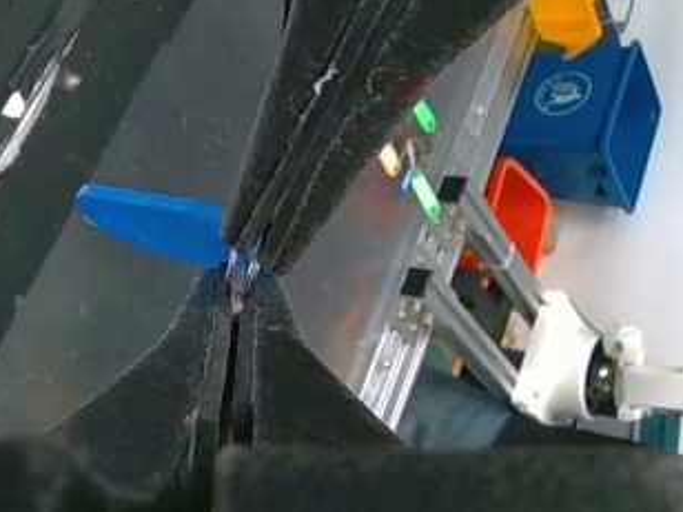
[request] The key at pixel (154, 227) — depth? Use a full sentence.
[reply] The key at pixel (154, 227) is at a depth of 5.8 inches.
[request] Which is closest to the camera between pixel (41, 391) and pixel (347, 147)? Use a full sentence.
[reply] Comparing how far pixel (41, 391) and pixel (347, 147) are from the camera, the nearer is pixel (347, 147).
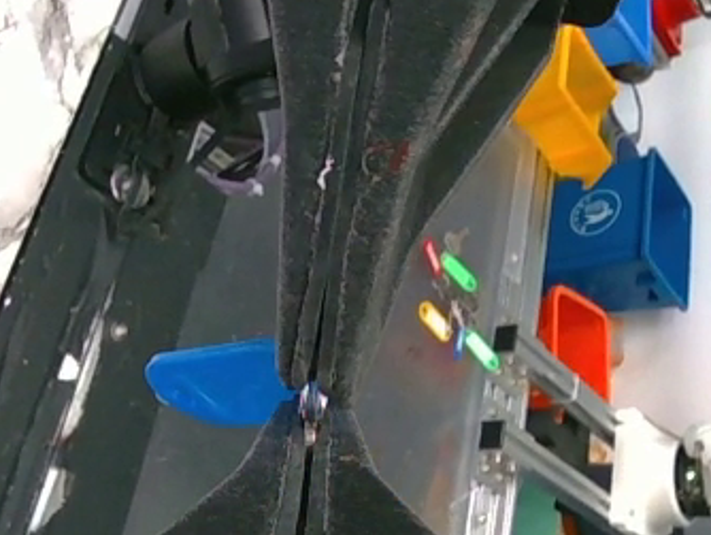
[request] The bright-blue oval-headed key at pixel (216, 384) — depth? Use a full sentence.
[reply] The bright-blue oval-headed key at pixel (216, 384) is at a depth of 5.9 inches.
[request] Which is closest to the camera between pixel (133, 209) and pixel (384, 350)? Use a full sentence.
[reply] Comparing how far pixel (133, 209) and pixel (384, 350) are from the camera, the nearer is pixel (133, 209).
